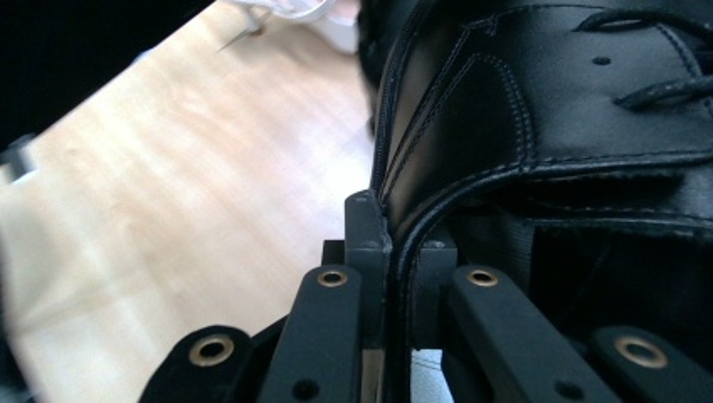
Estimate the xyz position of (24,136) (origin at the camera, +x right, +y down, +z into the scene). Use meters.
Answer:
(-0.363, -0.071, 0.398)

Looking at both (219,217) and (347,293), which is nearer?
(347,293)

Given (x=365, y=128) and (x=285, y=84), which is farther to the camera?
(x=285, y=84)

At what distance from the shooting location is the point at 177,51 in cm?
41.5

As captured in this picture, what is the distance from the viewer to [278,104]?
0.363 meters

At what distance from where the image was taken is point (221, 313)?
0.950 ft

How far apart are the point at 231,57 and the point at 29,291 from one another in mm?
292

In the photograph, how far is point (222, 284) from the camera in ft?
0.980

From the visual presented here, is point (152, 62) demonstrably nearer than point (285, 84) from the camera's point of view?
No

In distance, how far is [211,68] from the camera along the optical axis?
1.300 feet

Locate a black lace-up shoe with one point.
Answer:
[547, 118]

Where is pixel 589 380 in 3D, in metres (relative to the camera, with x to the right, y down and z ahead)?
(0.031, 0.024, 0.048)

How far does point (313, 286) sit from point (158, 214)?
0.314m

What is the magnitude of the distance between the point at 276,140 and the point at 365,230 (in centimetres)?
27.8

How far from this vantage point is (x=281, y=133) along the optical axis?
349 millimetres

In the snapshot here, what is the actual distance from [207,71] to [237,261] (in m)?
0.221

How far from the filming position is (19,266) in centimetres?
33.4

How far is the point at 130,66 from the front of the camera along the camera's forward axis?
16.45 inches
